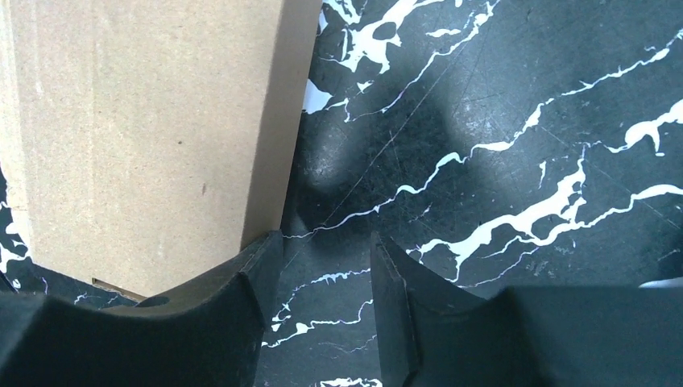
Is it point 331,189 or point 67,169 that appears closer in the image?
point 67,169

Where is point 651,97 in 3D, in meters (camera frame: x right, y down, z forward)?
(0.115, -0.037, 0.128)

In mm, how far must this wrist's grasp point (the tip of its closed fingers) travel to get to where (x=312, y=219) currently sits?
24

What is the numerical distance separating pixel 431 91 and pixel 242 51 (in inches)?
3.07

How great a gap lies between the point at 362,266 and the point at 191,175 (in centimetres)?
9.3

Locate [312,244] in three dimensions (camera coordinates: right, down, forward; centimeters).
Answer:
(-1.5, 2.4, 17.6)

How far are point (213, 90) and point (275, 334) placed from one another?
0.471ft

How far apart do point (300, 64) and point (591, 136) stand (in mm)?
117

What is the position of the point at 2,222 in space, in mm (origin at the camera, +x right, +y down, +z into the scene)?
(-211, 16, 215)

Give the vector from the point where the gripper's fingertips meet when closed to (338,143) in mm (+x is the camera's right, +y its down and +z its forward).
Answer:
(6, -42, 8)

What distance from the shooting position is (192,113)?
0.110m

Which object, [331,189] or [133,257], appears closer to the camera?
[133,257]

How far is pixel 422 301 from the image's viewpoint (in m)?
0.071

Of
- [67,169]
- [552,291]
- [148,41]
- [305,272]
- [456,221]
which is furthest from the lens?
[305,272]

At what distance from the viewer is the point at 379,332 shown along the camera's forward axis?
0.124 meters

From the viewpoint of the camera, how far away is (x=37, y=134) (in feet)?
0.407

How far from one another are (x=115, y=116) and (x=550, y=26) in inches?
6.23

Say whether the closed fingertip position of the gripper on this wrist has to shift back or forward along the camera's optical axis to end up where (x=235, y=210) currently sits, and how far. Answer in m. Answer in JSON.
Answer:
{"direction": "back", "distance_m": 0.032}

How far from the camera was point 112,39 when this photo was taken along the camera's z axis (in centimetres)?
10.8

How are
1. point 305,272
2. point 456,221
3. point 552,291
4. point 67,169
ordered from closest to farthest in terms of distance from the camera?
1. point 552,291
2. point 67,169
3. point 456,221
4. point 305,272

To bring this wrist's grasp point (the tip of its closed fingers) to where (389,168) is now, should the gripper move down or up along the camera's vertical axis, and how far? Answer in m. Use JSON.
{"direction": "up", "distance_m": 0.030}

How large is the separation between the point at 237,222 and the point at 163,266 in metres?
0.038

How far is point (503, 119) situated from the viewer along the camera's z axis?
141mm

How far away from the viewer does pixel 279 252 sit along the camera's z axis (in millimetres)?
149

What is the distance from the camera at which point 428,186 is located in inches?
6.11

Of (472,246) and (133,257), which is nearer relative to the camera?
(133,257)

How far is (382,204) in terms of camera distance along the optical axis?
0.162m
